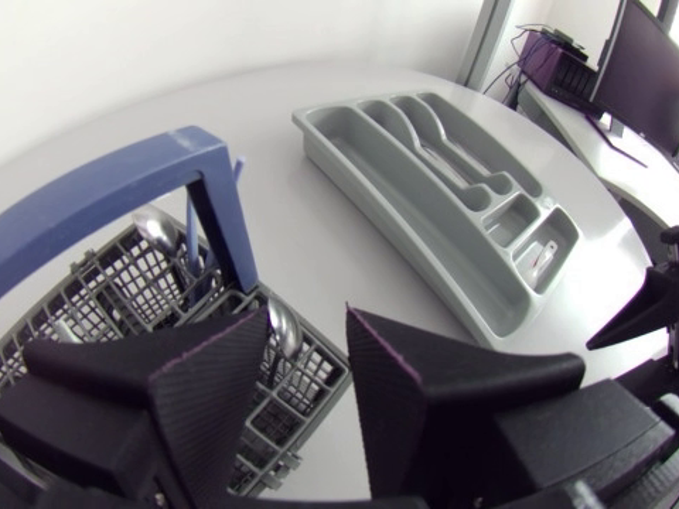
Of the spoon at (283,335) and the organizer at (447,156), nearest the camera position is the spoon.
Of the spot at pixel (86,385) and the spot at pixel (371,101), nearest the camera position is the spot at pixel (86,385).
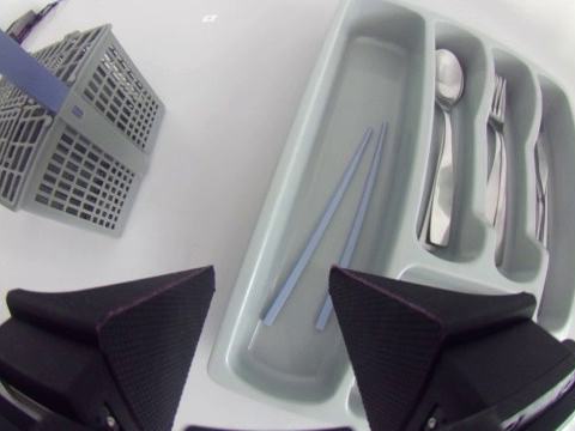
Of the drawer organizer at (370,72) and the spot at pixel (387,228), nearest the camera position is the spot at pixel (387,228).
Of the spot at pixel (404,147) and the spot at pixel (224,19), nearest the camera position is the spot at pixel (404,147).
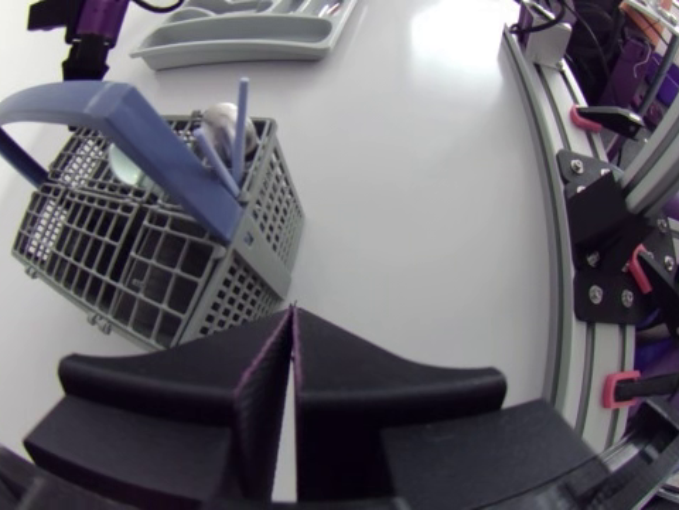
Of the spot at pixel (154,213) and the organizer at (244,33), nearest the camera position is the spot at pixel (154,213).
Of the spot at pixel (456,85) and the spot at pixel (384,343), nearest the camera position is the spot at pixel (384,343).
